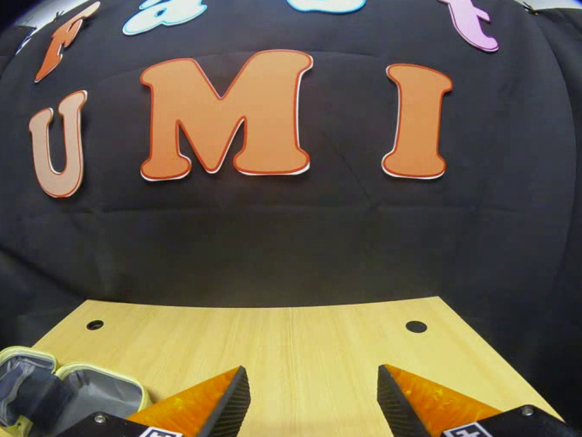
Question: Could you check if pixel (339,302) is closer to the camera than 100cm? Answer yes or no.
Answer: yes

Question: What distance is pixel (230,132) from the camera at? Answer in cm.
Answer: 54.4cm, roughly.

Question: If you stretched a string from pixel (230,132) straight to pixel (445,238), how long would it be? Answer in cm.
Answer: About 60.0cm, straight-line.

